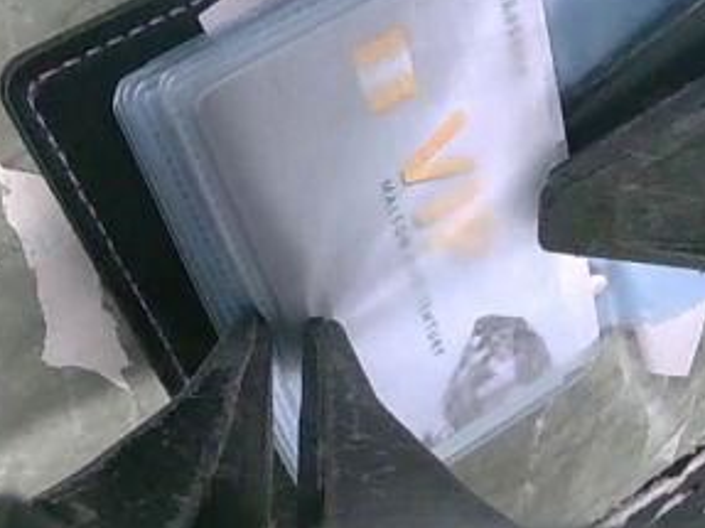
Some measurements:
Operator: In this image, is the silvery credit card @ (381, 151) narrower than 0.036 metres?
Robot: No
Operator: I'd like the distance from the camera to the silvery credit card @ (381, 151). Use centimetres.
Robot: 13.9
